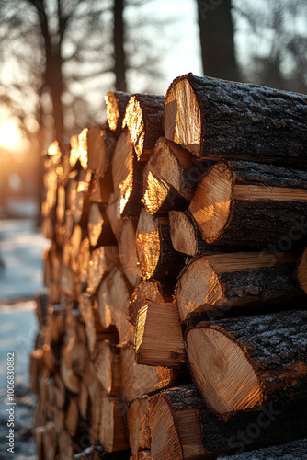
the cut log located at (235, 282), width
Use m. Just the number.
0.12
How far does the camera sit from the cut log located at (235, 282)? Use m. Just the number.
1.21
